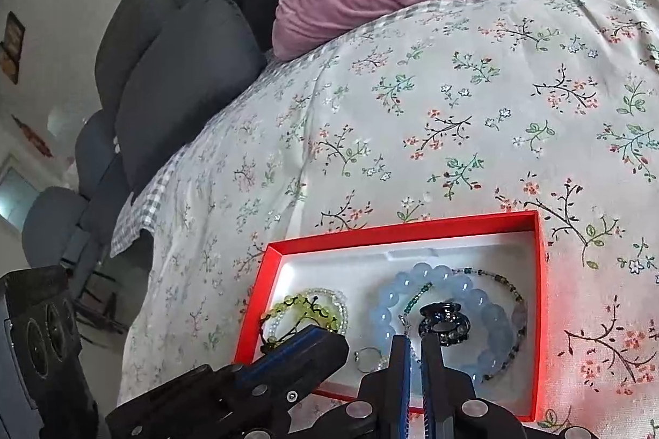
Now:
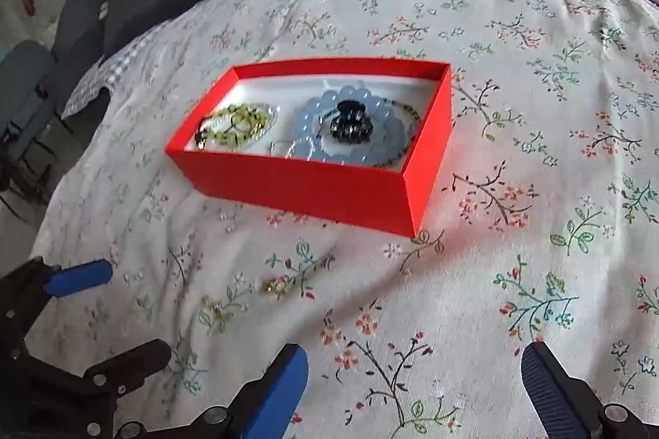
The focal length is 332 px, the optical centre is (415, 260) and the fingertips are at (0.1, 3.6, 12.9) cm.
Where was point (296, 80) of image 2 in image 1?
[352, 253]
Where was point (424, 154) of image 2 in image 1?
[537, 339]
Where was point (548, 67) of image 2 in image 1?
[621, 136]
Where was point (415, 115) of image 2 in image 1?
[514, 291]
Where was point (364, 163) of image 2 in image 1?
[477, 382]
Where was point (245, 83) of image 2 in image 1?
[291, 260]
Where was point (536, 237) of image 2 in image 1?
out of view
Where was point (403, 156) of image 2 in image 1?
[517, 360]
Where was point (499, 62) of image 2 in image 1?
[566, 144]
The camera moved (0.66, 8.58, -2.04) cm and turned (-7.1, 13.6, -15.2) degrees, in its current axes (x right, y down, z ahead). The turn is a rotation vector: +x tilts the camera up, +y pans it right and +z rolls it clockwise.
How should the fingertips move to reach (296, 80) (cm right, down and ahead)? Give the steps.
Match in image 1: (352, 253)
Lens distortion: too large to triangulate
Depth ≈ 20.2 cm
Right of the camera ≈ -8.5 cm
Down from the camera ≈ -12.9 cm
From the fingertips = (right, down, depth) - fingertips = (-8.5, -12.9, 20.2) - (0.1, 3.6, 12.9) = (-8.6, -16.5, 7.3) cm
Between the fingers? no
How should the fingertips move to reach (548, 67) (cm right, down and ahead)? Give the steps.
Match in image 1: (621, 136)
Lens distortion: too large to triangulate
Depth ≈ 23.2 cm
Right of the camera ≈ 11.3 cm
Down from the camera ≈ -16.4 cm
From the fingertips = (right, down, depth) - fingertips = (11.3, -16.4, 23.2) - (0.1, 3.6, 12.9) = (11.2, -20.0, 10.3) cm
Between the fingers? no
